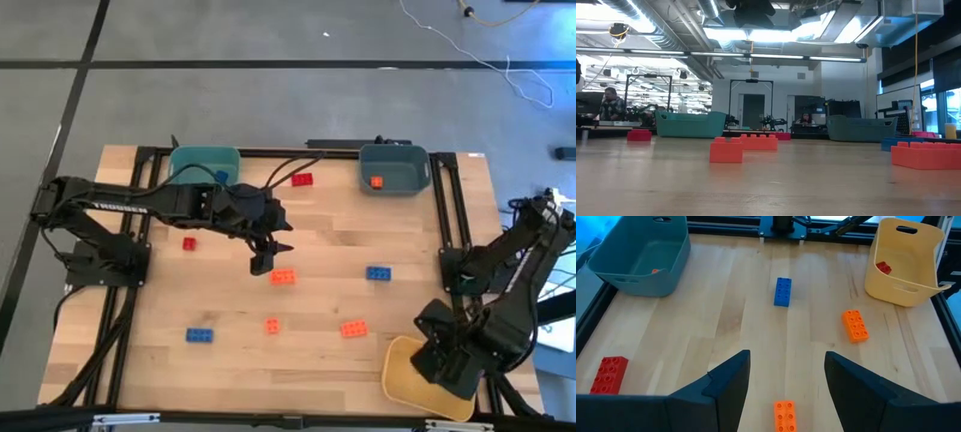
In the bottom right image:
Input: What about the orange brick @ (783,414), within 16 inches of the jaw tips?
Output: yes
